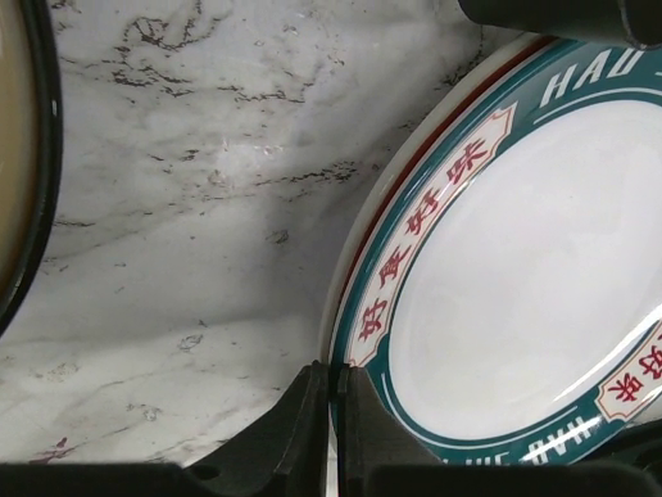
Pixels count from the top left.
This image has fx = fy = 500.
**Which way should the end effector shift to line up with the teal plate @ (563, 249), left or right?**
Right

**How much farther forward along the gripper's pointing direction is the teal plate @ (563, 249) than the fingertips? Round it. Write numbers in words.**
Six centimetres

